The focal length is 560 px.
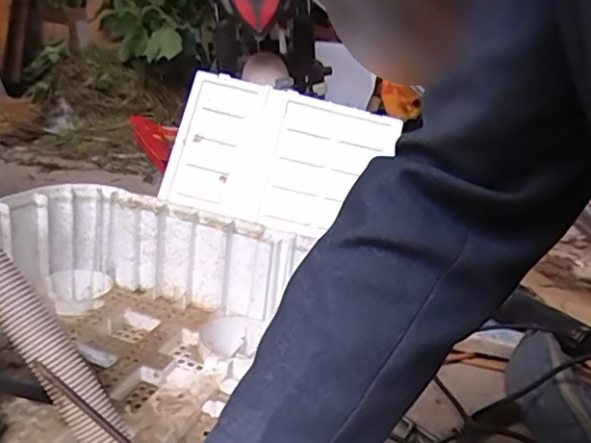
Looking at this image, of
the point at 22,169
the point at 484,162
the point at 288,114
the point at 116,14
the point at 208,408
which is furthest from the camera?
the point at 116,14

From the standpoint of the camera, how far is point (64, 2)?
171.6cm

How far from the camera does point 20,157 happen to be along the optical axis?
143.3 cm

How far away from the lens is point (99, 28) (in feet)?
5.701

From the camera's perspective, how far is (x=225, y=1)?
884mm

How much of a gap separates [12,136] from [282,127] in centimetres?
90.4

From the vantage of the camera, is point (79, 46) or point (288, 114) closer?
point (288, 114)

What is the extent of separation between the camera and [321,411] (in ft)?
1.019

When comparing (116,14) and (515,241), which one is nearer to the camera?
(515,241)

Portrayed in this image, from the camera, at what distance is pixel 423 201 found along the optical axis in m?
0.346

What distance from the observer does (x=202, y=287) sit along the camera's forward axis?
0.784m

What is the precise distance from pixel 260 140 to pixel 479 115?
64.0 cm

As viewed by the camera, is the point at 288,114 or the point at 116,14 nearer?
the point at 288,114

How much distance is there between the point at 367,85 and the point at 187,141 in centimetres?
126.9

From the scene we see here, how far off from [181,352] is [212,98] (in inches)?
16.80

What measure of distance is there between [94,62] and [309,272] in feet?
5.140

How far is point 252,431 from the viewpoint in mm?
305

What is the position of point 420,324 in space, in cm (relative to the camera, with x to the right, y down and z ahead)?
(7.3, 6.0, 33.3)

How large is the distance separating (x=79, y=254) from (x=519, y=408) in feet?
2.134

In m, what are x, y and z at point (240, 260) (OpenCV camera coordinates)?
(-0.074, 0.052, 0.759)

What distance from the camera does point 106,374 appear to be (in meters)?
0.600

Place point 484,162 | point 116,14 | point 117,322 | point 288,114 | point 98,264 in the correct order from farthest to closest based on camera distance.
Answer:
point 116,14 → point 288,114 → point 98,264 → point 117,322 → point 484,162

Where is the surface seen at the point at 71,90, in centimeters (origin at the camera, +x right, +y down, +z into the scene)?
(-65.5, -38.4, 165.2)
